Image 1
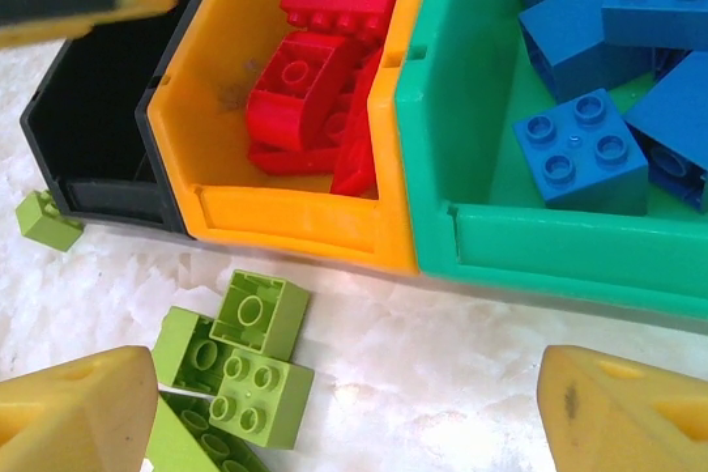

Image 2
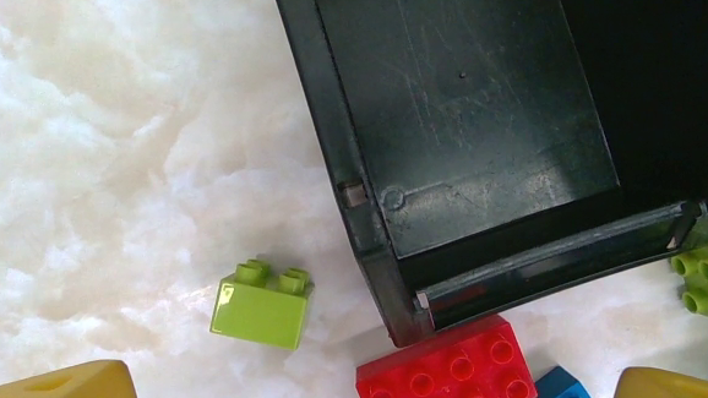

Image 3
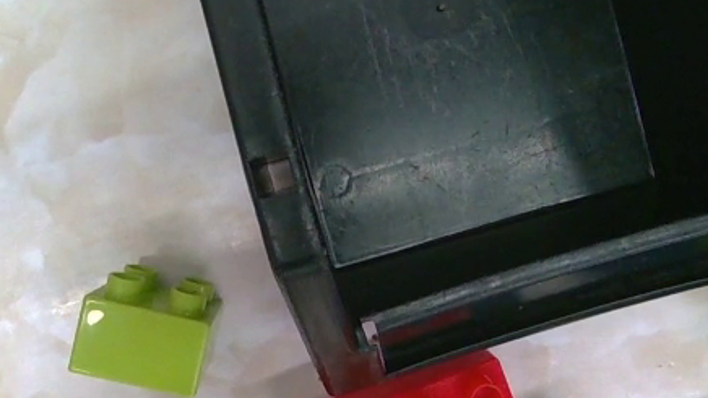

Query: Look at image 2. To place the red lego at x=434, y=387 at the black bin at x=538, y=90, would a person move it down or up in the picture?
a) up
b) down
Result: a
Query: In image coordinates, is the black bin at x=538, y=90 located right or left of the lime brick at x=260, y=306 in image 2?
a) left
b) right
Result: b
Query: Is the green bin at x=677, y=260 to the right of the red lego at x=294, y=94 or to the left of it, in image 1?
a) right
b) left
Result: a
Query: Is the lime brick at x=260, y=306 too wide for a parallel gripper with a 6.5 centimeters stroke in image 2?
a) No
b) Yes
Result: a
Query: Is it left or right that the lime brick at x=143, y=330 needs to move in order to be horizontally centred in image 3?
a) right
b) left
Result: a
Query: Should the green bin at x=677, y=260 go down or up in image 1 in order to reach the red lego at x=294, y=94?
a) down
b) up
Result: b
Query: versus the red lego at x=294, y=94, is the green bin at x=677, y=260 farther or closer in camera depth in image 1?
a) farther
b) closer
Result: b
